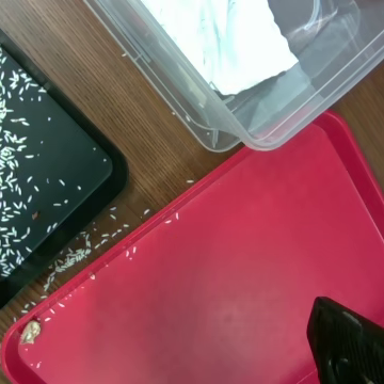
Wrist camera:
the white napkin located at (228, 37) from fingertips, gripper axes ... 7 cm right, 6 cm up, 25 cm forward.
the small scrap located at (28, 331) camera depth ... 34 cm.
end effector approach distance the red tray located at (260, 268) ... 23 cm.
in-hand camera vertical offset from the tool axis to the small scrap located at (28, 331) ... 20 cm down.
